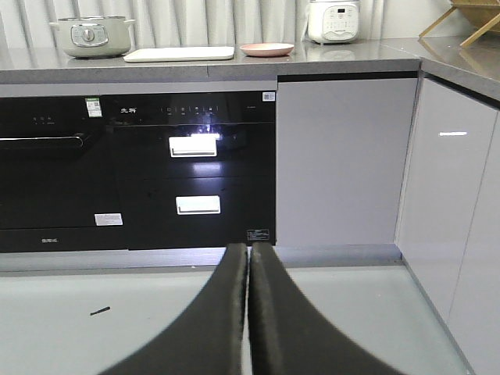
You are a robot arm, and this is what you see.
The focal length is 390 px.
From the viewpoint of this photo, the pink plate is 1.3 meters away.
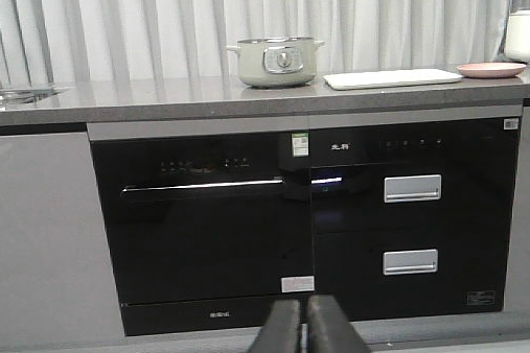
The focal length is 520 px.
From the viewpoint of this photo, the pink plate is 1.5 meters away.
